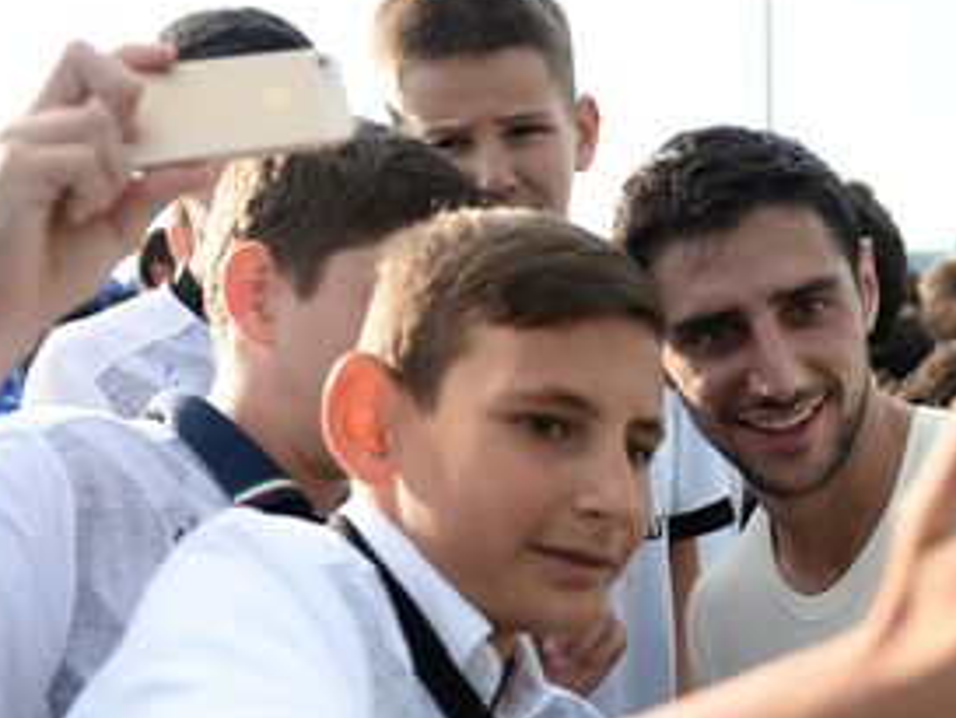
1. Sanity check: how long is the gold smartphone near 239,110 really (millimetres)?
94 mm
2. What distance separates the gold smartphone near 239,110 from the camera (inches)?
46.9 in
